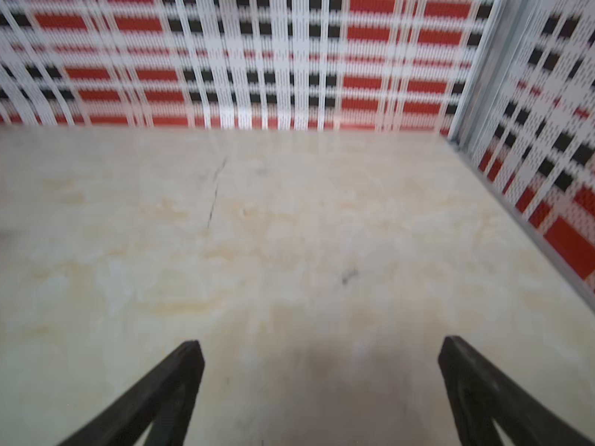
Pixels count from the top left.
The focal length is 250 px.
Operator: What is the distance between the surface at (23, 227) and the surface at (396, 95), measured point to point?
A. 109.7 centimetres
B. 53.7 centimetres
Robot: B. 53.7 centimetres
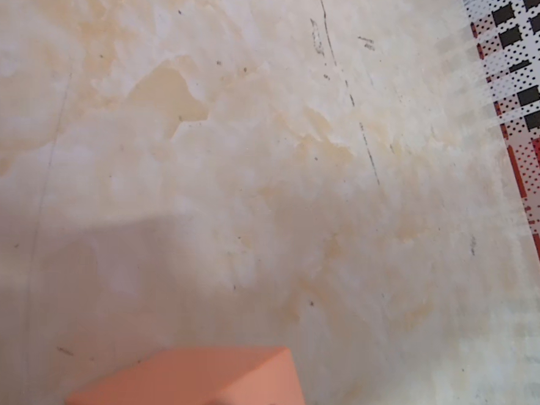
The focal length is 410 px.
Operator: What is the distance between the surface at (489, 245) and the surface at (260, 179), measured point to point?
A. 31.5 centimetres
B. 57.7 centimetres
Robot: A. 31.5 centimetres
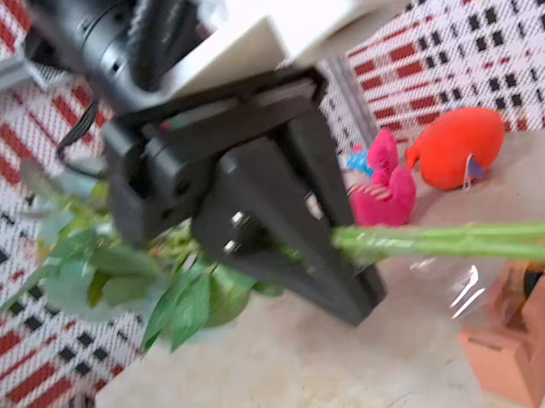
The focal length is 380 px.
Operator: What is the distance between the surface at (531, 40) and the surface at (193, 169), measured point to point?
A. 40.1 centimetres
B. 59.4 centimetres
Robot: B. 59.4 centimetres
